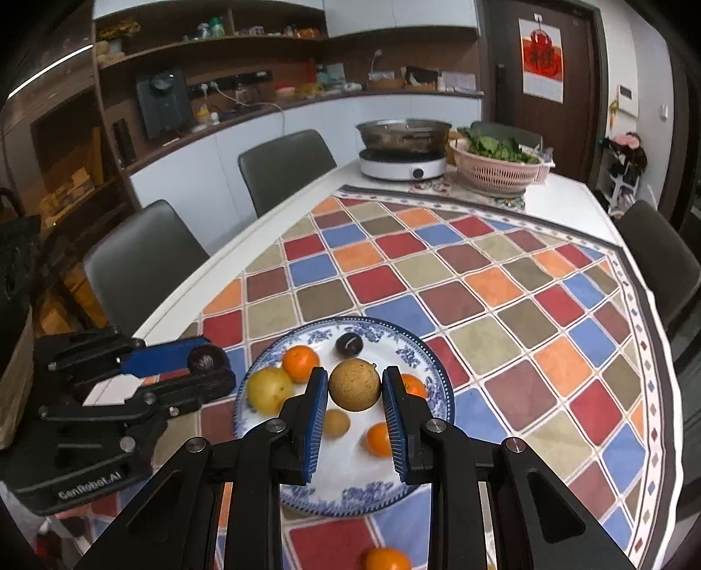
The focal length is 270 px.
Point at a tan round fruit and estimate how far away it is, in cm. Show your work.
Pixel: (355, 388)
Edges: (354, 358), (354, 411)
Size in pixels = 411 − 358 = 53 px
Physical size ≈ 2.4 cm
Distance from the camera = focal length × physical size / size in pixels = 270 × 2.4 / 53 = 12.2 cm
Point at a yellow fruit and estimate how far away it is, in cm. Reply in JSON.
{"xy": [270, 390], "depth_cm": 22.8}
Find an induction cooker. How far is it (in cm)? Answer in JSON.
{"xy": [403, 164], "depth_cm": 59.5}
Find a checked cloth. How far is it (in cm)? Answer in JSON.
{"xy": [504, 284], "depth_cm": 35.0}
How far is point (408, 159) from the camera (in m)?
0.60
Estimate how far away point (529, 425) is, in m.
0.21
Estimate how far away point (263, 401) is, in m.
0.23
